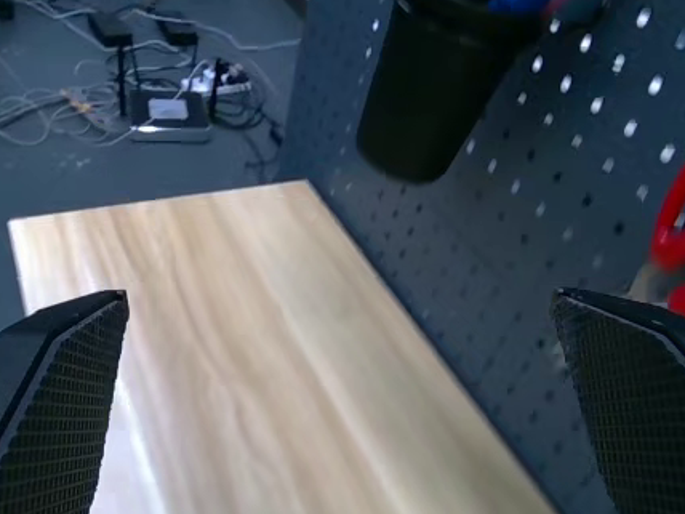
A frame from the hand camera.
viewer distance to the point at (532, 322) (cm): 40.7
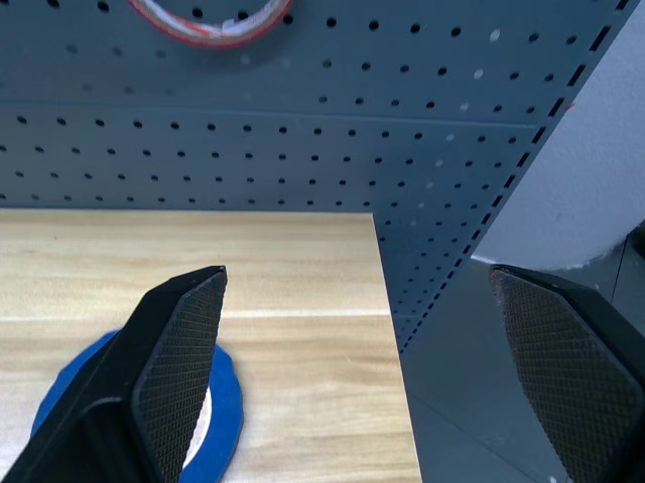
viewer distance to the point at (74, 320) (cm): 25.0
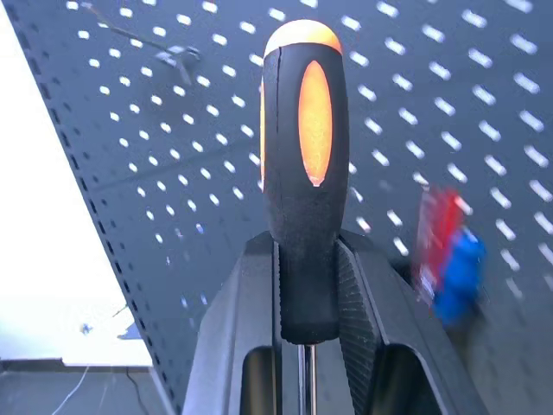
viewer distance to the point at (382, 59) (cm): 22.4
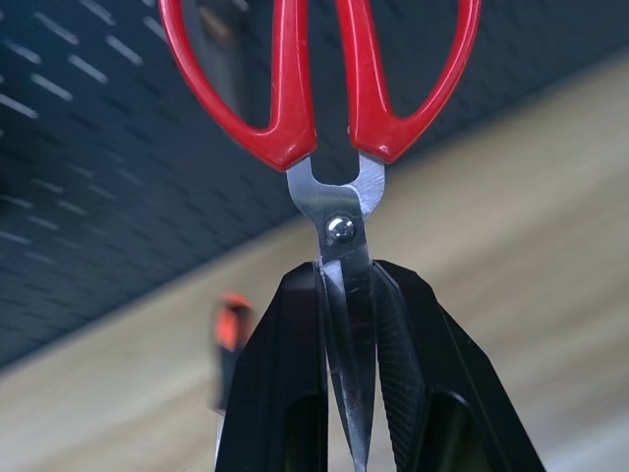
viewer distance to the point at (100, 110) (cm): 23.4
